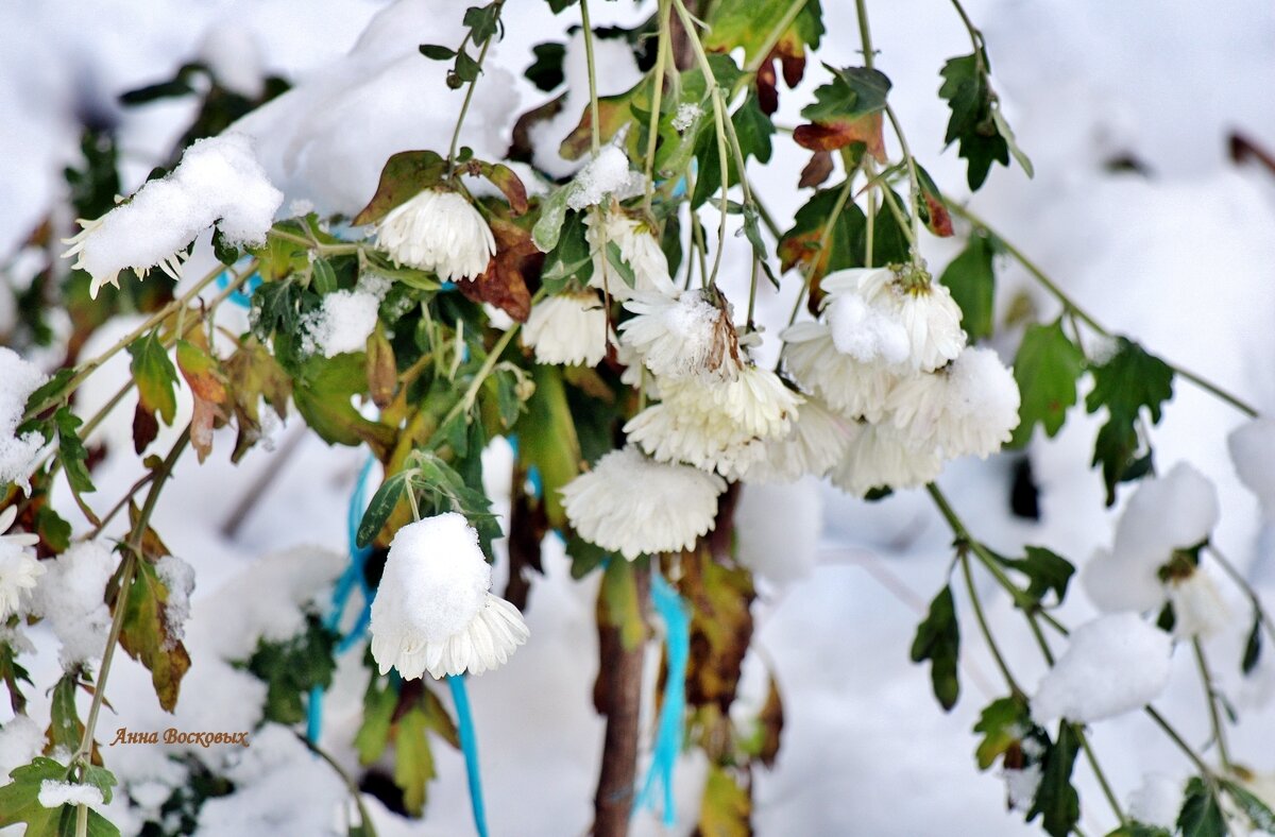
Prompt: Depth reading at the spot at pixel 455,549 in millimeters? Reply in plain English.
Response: In this image, the depth of the spot at pixel 455,549 is roughly 426 mm.

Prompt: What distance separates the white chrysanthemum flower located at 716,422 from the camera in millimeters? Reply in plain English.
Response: From where the picture was taken, the white chrysanthemum flower located at 716,422 is about 459 mm away.

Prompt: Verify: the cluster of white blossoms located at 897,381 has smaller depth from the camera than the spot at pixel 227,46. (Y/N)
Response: Y.

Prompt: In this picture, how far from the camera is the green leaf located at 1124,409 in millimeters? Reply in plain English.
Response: The range from the camera to the green leaf located at 1124,409 is 617 mm.

